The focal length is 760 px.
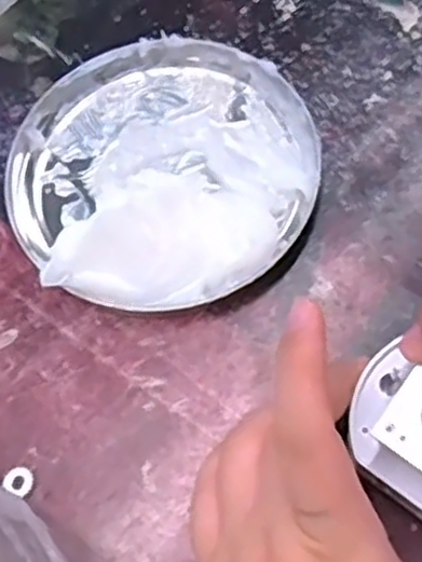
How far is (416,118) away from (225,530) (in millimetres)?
194

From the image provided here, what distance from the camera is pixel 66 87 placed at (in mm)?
345

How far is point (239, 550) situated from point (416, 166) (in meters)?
0.175

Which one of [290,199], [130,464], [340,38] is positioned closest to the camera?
[130,464]

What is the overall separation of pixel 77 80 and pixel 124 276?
4.17 inches

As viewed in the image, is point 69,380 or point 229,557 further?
point 69,380

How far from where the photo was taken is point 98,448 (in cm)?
28.9

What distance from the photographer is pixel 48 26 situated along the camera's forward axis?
37.1cm

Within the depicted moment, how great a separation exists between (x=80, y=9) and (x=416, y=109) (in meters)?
0.173

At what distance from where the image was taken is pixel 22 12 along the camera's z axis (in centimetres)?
37.6

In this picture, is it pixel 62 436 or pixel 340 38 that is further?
pixel 340 38

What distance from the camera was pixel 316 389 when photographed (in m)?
0.208

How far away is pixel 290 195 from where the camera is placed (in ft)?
1.032

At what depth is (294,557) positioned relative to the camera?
212 mm

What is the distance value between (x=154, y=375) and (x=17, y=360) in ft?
0.175

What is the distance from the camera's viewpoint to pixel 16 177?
1.098ft

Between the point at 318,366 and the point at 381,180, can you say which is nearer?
the point at 318,366

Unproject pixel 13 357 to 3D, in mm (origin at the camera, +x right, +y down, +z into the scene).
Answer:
(-75, 29, 305)

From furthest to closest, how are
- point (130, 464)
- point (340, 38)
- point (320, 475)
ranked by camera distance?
1. point (340, 38)
2. point (130, 464)
3. point (320, 475)

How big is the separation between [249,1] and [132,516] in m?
0.241

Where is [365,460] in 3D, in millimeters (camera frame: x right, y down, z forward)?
(51, 59, 251)

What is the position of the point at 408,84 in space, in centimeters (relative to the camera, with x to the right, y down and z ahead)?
(9.1, -9.1, 33.6)

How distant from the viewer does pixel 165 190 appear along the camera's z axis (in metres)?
0.302
